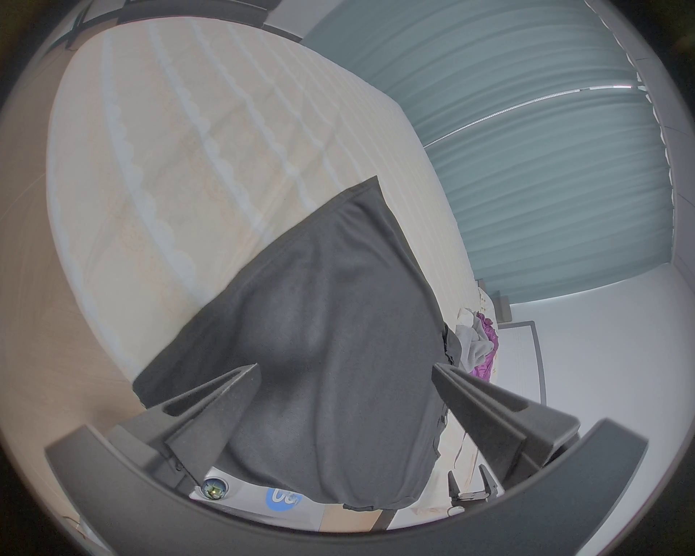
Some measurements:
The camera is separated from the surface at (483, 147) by 101.5 cm.
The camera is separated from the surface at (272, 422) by 12.8 cm.
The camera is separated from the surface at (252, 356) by 13.2 cm.
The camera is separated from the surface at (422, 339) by 35.9 cm.
